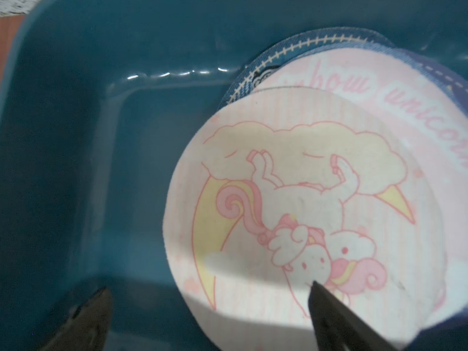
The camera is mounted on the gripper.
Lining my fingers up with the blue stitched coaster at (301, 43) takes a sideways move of 66 mm right.
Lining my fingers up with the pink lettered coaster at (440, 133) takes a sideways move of 142 mm right.
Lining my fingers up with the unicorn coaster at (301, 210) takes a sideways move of 57 mm right.
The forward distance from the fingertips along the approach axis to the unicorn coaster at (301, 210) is 42 mm.
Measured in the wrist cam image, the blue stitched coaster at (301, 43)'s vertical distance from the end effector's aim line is 104 mm up.
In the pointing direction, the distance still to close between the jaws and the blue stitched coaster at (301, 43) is 111 mm.
